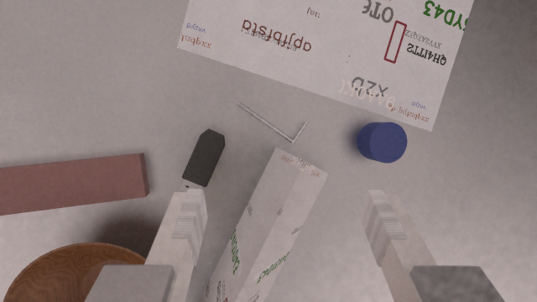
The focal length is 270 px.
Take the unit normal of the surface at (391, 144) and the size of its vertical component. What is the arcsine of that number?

approx. 90 degrees

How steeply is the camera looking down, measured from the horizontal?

approx. 79 degrees

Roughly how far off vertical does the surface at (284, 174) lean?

approx. 0 degrees

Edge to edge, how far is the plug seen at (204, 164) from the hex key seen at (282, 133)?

approx. 2 cm

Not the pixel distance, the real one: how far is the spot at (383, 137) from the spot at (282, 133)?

approx. 7 cm

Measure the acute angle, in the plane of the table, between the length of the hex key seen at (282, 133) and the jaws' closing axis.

approx. 34 degrees

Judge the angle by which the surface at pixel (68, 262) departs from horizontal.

approx. 50 degrees

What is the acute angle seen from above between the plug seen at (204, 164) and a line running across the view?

approx. 65 degrees

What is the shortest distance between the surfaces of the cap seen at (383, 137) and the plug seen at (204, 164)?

approx. 10 cm

